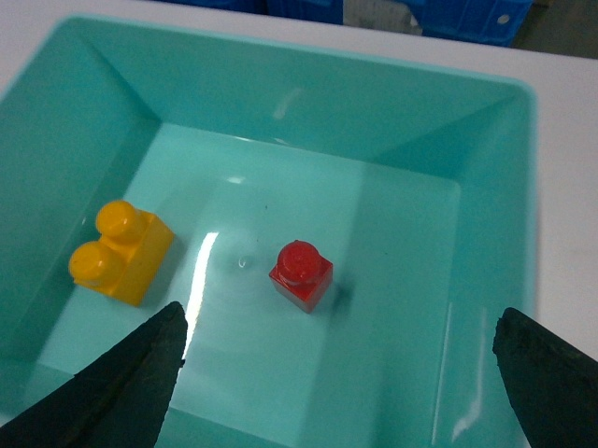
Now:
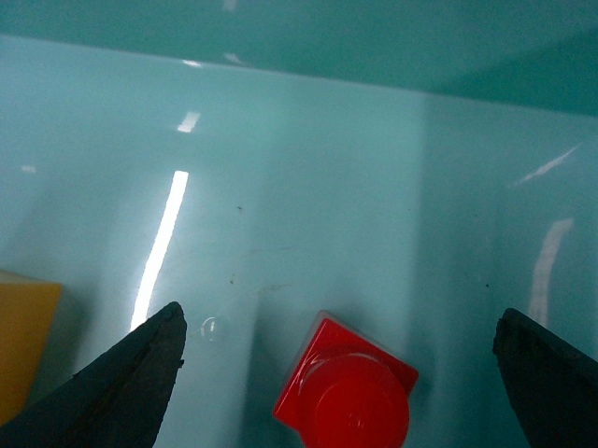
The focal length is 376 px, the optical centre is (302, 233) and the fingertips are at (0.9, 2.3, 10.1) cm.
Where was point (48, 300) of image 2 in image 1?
[170, 238]
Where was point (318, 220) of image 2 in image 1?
[304, 216]
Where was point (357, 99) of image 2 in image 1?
[333, 163]
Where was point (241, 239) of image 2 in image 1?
[264, 221]
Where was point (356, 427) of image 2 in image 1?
[298, 259]
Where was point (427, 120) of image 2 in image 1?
[366, 175]
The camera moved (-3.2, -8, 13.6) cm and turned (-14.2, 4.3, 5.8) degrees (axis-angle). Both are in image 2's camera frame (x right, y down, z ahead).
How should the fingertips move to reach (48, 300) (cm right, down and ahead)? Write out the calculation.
Match in image 1: (170, 238)
Lens distortion: small
Corrected for the turn = (170, 238) rotated by (14.2, -4.3, -5.8) degrees = (130, 158)
Shift in y = 158 − 300 = -142 px
Pixels from centre = 158 − 233 = -75 px
Depth = (focal length × move down − pixels from centre × move ahead) / shift = (376 × (-8) − (-75) × 13.6) / (-142) = (-3008 − (-1020)) / (-142) = -1988 / (-142) = 14.0 cm
Right of the camera = (x − centre x) × depth / focal length = (48 − 302) × 14.0 / 376 = -9.5 cm
Down from the camera = (y − centre y) × depth / focal length = (300 − 233) × 14.0 / 376 = 2.5 cm
Offset = (right, down, depth) − fingertips = (-9.5, 2.5, 14.0) − (0.9, 2.3, 10.1) = (-10.4, 0.2, 3.9) cm
Would the fingertips close on that exact spot? no
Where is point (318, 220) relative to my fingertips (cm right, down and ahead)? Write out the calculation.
Match in image 1: (304, 216)
Lens distortion: small
Corrected for the turn = (304, 216) rotated by (14.2, -4.3, -5.8) degrees = (268, 121)
Shift in y = 121 − 220 = -99 px
Pixels from centre = 121 − 233 = -112 px
Depth = (focal length × move down − pixels from centre × move ahead) / shift = (376 × (-8) − (-112) × 13.6) / (-99) = (-3008 − (-1523.2)) / (-99) = -1484.8 / (-99) = 15.0 cm
Right of the camera = (x − centre x) × depth / focal length = (318 − 302) × 15.0 / 376 = 0.6 cm
Down from the camera = (y − centre y) × depth / focal length = (220 − 233) × 15.0 / 376 = -0.5 cm
Offset = (right, down, depth) − fingertips = (0.6, -0.5, 15.0) − (0.9, 2.3, 10.1) = (-0.3, -2.8, 4.9) cm
Would the fingertips close on that exact spot? no
